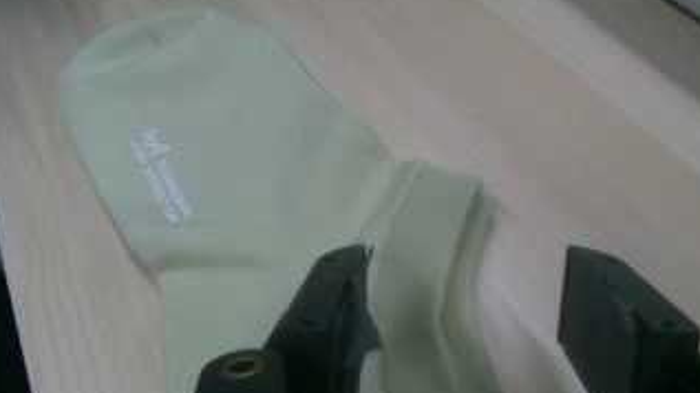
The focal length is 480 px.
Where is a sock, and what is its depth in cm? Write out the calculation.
Location: (248, 179)
Opposite edges: (159, 287), (469, 176)
Apparent size = sqrt((469 - 159)**2 + (287 - 176)**2) = 329 px
Physical size ~ 9.7 cm
Distance = focal length * physical size / apparent size = 480 * 9.7 / 329 = 14.2 cm
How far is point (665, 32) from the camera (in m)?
0.179
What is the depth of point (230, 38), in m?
0.190
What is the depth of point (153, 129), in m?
0.167
